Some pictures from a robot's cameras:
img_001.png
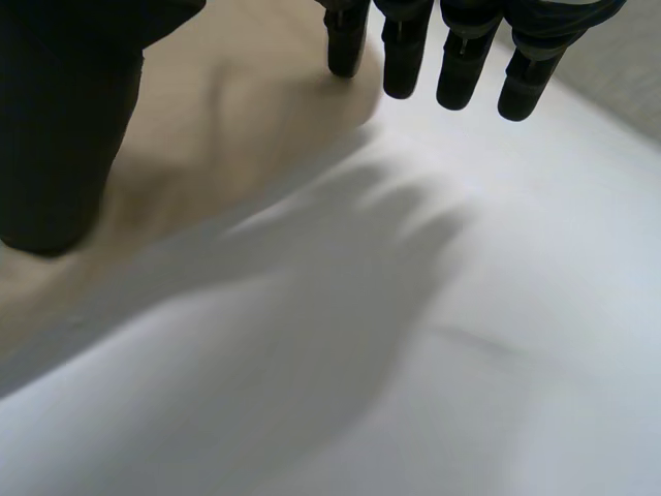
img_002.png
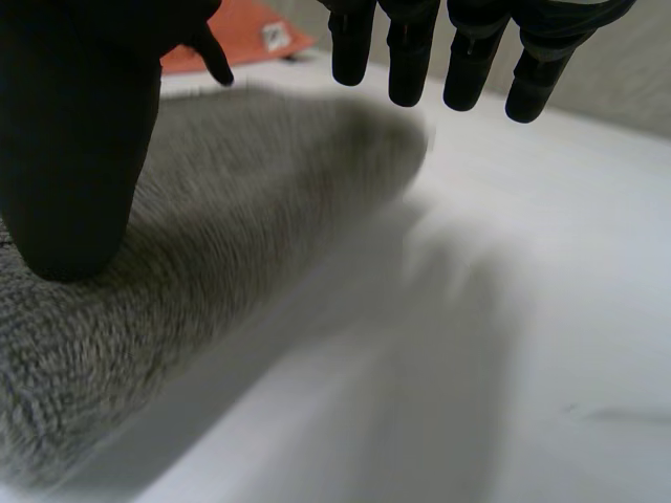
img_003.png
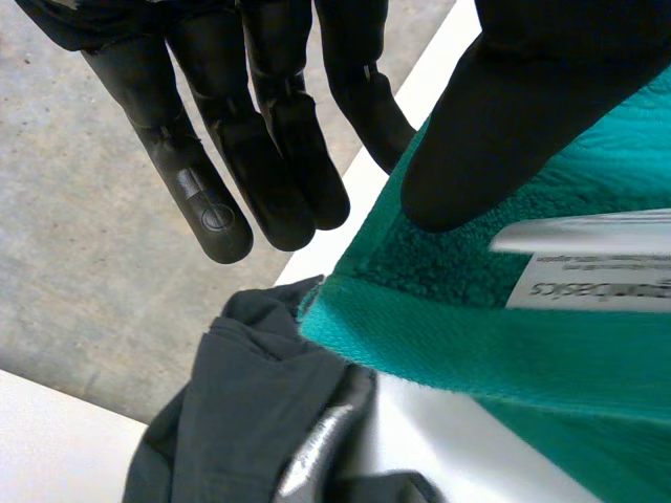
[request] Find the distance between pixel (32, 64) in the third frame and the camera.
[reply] 44.9 cm.
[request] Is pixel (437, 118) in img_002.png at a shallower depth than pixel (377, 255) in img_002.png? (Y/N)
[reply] N.
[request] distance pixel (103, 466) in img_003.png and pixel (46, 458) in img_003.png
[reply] 5.8 cm.
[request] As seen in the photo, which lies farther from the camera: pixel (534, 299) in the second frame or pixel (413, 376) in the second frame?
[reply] Pixel (534, 299) in the second frame.
